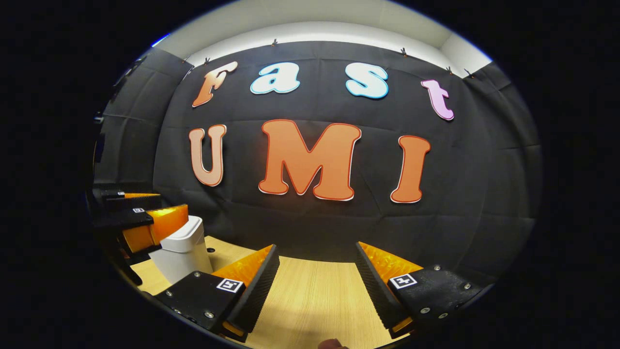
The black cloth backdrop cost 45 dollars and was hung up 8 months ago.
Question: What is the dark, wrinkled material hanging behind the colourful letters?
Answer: a black cloth backdrop

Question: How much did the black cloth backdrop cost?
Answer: 45 dollars

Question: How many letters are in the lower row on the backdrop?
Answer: There are three letters in the lower row.

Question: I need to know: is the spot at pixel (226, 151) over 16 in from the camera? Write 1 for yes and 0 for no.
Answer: 1

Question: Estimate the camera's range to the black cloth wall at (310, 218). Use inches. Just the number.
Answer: 22.1

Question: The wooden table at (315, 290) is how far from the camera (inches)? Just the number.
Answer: 16.4

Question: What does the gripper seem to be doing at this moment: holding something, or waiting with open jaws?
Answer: waiting with open jaws

